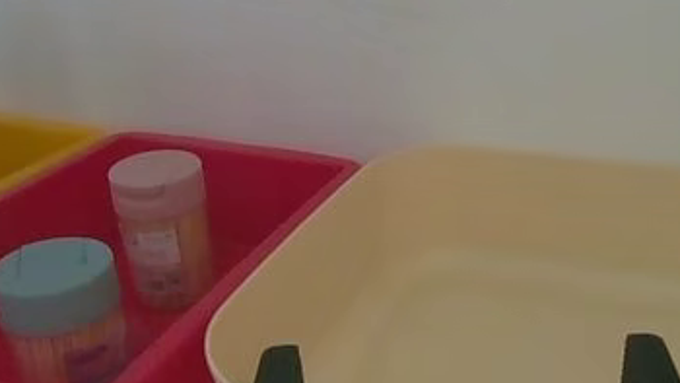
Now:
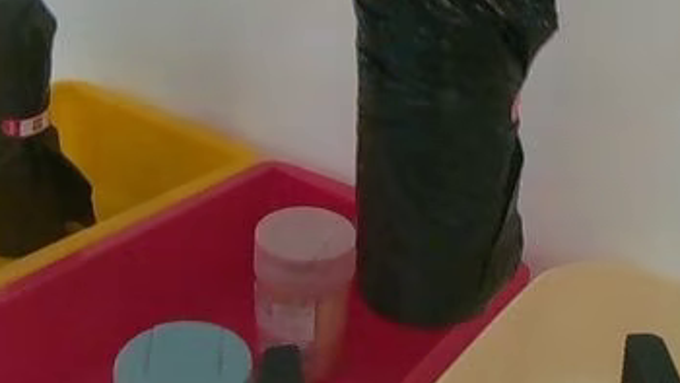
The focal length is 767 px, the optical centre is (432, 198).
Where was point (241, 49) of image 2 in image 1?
[72, 40]
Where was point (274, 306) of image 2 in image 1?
[139, 236]
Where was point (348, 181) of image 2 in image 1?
[195, 139]
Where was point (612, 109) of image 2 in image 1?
[399, 13]
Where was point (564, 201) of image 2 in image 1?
[381, 105]
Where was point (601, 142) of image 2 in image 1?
[397, 45]
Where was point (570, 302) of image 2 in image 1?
[400, 184]
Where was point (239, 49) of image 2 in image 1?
[70, 41]
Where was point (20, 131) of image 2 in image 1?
out of view
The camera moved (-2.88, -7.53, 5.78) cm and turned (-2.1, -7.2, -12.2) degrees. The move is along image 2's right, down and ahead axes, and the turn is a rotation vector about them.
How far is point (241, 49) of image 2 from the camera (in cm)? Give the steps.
Match in image 1: (72, 40)
Lens distortion: small
Corrected for the turn = (72, 40) rotated by (2.1, 7.2, 12.2) degrees = (222, -42)
Disparity in y = -42 - 49 = -91 px
Pixels from centre = -42 - 198 = -240 px
Depth = (focal length * move down - pixels from centre * move ahead) / disparity = (767 * (-7.53) - (-240) * 5.78) / (-91) = (-5775.51 - (-1387.2)) / (-91) = -4388.31 / (-91) = 48.2 cm
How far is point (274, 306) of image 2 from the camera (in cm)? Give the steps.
Match in image 1: (139, 236)
Lens distortion: small
Corrected for the turn = (139, 236) rotated by (2.1, 7.2, 12.2) degrees = (246, 157)
Disparity in y = 157 - 306 = -149 px
Pixels from centre = 157 - 198 = -41 px
Depth = (focal length * move down - pixels from centre * move ahead) / disparity = (767 * (-7.53) - (-41) * 5.78) / (-149) = (-5775.51 - (-236.98)) / (-149) = -5538.53 / (-149) = 37.2 cm
